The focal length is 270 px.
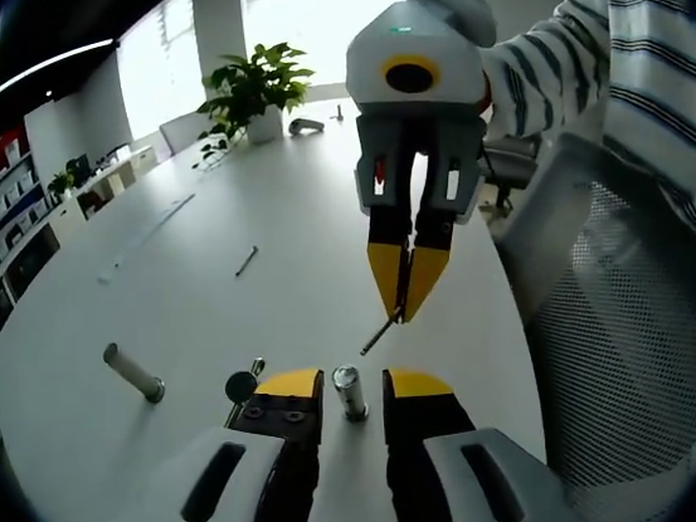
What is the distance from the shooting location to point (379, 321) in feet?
0.740

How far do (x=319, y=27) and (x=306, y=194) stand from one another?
2418 millimetres

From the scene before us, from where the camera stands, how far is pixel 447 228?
14.1cm

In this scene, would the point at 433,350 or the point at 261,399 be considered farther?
the point at 433,350

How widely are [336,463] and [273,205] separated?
0.376 m

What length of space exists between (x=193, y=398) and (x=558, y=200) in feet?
1.283

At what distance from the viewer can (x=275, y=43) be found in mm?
1871

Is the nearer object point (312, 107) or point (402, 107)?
point (402, 107)

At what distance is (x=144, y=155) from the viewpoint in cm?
217.9

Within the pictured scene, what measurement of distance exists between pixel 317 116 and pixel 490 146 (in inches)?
42.23

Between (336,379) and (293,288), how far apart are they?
15.5 centimetres

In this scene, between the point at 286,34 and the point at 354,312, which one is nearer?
the point at 354,312

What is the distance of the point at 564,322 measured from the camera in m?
0.189

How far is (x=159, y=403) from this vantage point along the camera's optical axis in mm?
167

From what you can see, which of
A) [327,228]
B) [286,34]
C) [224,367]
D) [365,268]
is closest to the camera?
[224,367]

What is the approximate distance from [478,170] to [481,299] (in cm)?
13.8

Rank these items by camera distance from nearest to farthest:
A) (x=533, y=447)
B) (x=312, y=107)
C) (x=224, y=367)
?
(x=533, y=447) < (x=224, y=367) < (x=312, y=107)

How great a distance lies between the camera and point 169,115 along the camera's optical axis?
2515mm

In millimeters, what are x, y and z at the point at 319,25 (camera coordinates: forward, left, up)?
(1725, 272, 2152)

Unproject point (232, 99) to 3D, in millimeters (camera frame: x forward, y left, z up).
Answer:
(665, 363, 500)

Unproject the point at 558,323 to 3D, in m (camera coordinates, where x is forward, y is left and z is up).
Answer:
(0.195, -0.204, -0.063)

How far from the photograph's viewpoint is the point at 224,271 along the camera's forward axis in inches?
11.81

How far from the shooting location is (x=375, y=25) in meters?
0.085
